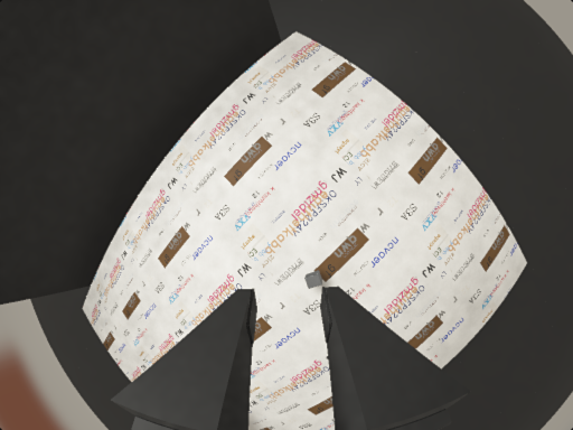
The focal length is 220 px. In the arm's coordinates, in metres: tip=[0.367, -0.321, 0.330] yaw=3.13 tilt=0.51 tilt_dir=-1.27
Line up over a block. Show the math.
Block: at (313, 279)
Where the gripper would land: (315, 243)
Gap right in the picture ≈ -0.003 m
Gap up in the picture ≈ -0.059 m
Picture right, in the arm's axes = (cos(yaw), sin(yaw)) = (cos(3.13), sin(3.13)) = (-1.000, 0.012)
Picture up, in the arm's axes = (-sin(yaw), cos(yaw)) = (-0.012, -1.000)
Move = gap right × picture right + gap up × picture up = -0.003 × (-1.000, 0.012) + (-0.059) × (-0.012, -1.000) = (0.004, 0.059) m
Goal = tip + move = (0.367, -0.321) + (0.004, 0.059) = (0.371, -0.262) m
Distance to move = √(0.004² + 0.059²) = 0.059 m
Already lined up (within 0.02 m)? 0.059 ≥ 0.02, so no
